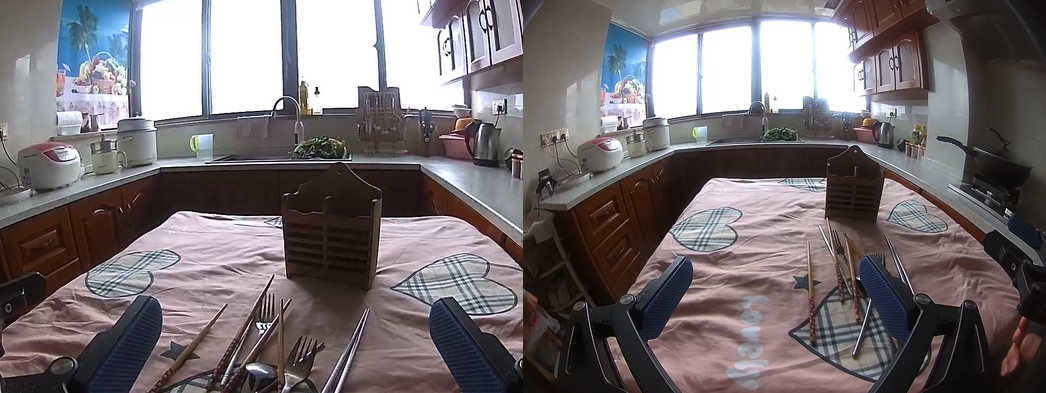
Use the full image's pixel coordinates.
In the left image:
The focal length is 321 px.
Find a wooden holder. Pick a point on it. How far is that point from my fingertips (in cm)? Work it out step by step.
Where the fingertips would meet: at (297, 293), depth ≈ 12.9 cm
Wooden holder: at (331, 233), depth ≈ 48.4 cm
Forward = object depth - fingertip depth = 48.4 - 12.9 = 35.5 cm
Right of the fingertips ≈ 5.6 cm
Down from the fingertips ≈ 0.7 cm
Distance = √(forward² + right² + down²) = √(35.5² + 5.6² + 0.7²) = 35.9 cm
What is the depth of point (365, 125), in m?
1.854
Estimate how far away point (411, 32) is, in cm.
202.0
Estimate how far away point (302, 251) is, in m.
0.513
